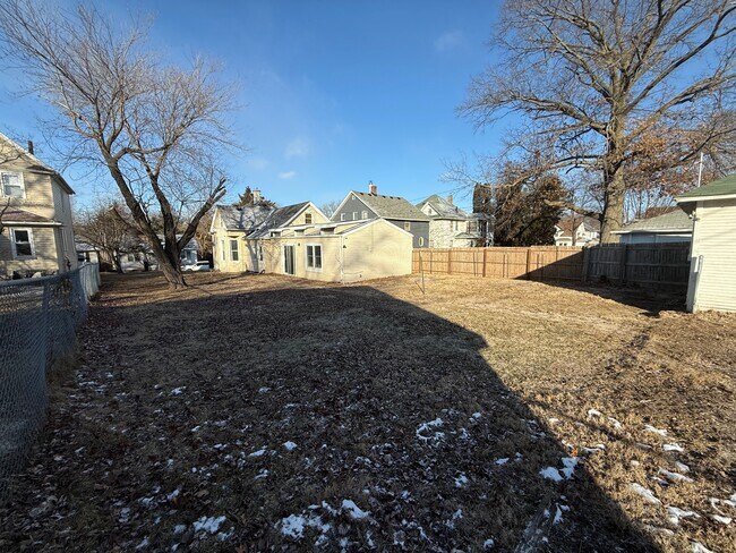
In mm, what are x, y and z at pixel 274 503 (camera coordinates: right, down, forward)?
(-679, 1650, 2398)

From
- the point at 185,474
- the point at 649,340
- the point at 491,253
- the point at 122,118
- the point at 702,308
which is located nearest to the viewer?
the point at 185,474

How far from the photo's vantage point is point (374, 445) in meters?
3.07

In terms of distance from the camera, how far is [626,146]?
14258 mm

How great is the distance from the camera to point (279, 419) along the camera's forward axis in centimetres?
357

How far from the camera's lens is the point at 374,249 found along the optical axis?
1862 cm

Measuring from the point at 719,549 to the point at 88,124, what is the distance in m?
17.5

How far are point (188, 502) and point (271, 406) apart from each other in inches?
58.2

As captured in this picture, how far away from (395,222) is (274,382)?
27754mm

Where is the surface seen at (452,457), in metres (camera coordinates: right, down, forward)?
(0.74, 1.58, 2.88)

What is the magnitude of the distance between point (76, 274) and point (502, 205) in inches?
667

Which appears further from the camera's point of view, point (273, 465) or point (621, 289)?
point (621, 289)

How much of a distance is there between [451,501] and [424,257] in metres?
19.0

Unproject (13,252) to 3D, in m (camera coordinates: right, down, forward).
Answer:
(-15.71, -1.08, 14.61)

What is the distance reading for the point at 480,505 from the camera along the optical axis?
2.34 meters

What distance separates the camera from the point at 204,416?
3674 mm

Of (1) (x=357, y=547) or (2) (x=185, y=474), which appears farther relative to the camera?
(2) (x=185, y=474)

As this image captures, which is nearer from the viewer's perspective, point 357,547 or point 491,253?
point 357,547

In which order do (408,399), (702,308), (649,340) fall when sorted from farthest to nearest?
(702,308) > (649,340) > (408,399)

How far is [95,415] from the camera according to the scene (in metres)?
3.76

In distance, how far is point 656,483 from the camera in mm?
2545

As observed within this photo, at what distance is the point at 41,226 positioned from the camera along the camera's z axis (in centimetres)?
1475

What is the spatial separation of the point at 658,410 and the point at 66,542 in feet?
17.6
